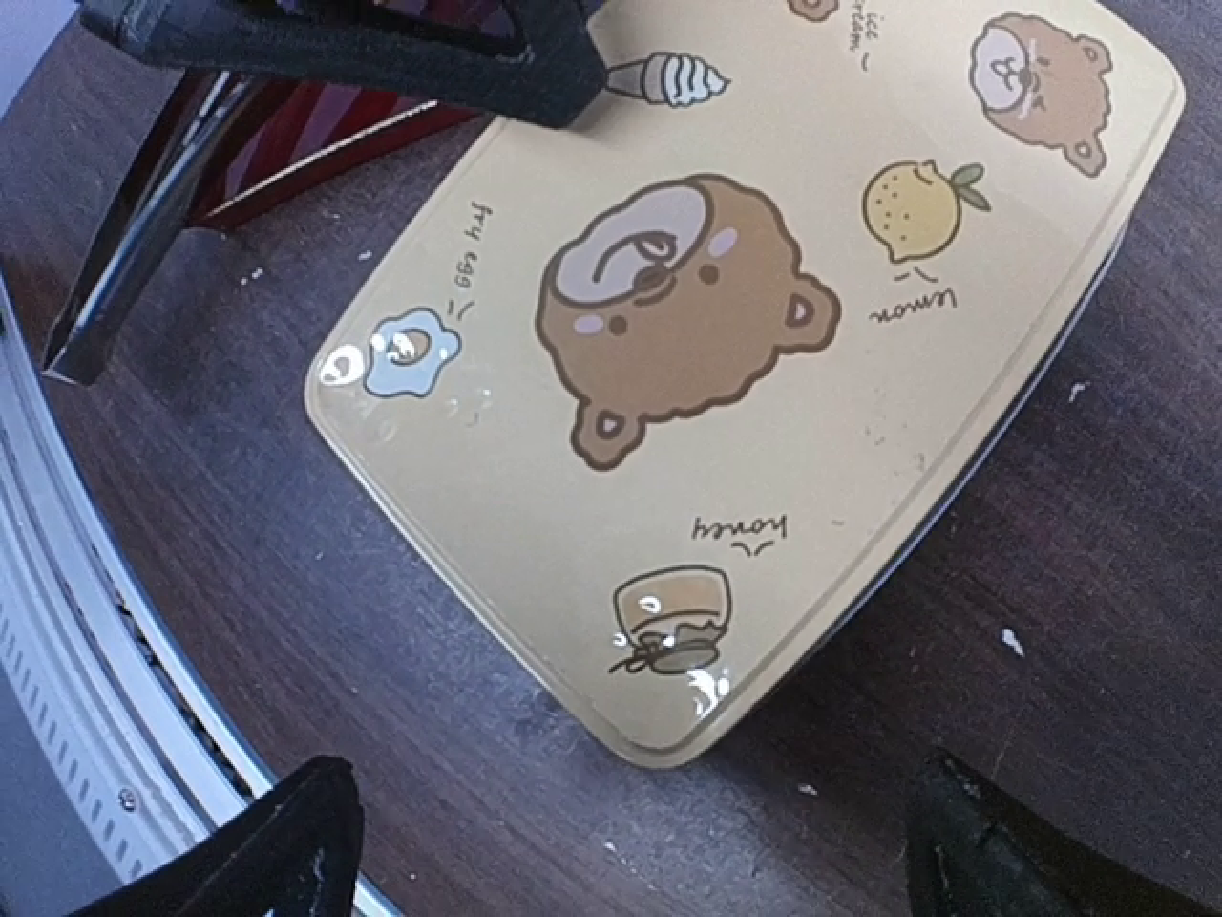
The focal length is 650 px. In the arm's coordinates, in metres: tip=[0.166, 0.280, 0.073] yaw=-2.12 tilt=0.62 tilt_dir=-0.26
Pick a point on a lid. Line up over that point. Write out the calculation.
Lid: at (690, 344)
Spot straight below the gripper: (645, 779)
Gap right in the image ~ 0.010 m
Gap up in the image ~ 0.076 m
Image right, in the arm's axes = (cos(yaw), sin(yaw)) = (cos(-2.12), sin(-2.12)) = (-0.522, -0.853)
Image up, in the arm's axes = (-sin(yaw), cos(yaw)) = (0.853, -0.522)
Move = gap right * image right + gap up * image up = 0.010 * (-0.522, -0.853) + 0.076 * (0.853, -0.522) = (0.060, -0.048) m
New position = tip + move = (0.166, 0.280) + (0.060, -0.048) = (0.226, 0.232) m
Length of the move = sqrt(0.060**2 + (-0.048)**2) = 0.077 m
Lined up already (within 0.02 m)? 0.077 >= 0.02, so no
